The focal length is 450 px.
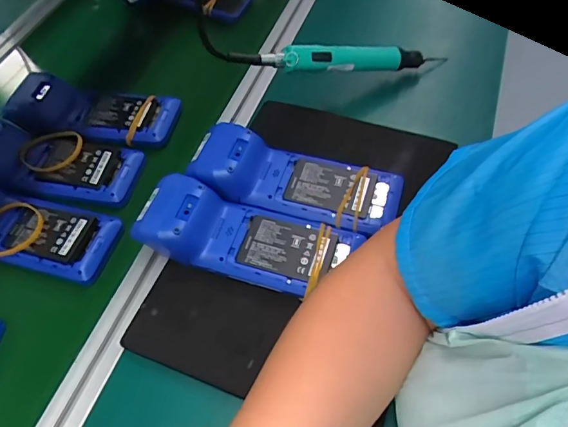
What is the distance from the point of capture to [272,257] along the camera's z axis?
1.429ft

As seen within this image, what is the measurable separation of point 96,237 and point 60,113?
0.682ft

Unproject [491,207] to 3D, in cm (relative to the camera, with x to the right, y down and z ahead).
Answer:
(12.3, -0.4, 26.5)

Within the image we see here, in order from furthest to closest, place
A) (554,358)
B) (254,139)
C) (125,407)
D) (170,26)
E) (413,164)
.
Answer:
(170,26)
(413,164)
(254,139)
(125,407)
(554,358)

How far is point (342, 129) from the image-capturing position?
1.914 ft

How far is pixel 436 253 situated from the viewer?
0.292 meters

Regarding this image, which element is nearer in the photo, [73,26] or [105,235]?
[105,235]

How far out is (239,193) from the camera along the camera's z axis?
18.59 inches

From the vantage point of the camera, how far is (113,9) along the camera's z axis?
770 mm

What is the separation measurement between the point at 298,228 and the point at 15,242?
0.311 m

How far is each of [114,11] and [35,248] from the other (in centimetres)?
48.7

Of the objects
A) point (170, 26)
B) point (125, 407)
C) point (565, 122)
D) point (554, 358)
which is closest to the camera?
point (554, 358)

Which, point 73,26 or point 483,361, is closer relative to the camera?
point 483,361

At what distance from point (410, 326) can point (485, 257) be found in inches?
2.87

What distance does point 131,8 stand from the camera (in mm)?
758

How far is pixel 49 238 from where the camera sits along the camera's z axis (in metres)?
0.484

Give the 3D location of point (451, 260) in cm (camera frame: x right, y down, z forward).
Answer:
(10.6, 3.0, 28.2)

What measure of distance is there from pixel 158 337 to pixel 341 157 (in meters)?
0.338

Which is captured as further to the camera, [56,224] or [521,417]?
[56,224]

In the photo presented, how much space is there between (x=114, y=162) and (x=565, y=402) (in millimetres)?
499

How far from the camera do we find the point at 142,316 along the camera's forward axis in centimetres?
43.3

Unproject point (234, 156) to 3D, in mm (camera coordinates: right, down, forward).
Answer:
(-52, -60, 469)

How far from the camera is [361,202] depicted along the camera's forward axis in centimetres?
46.6
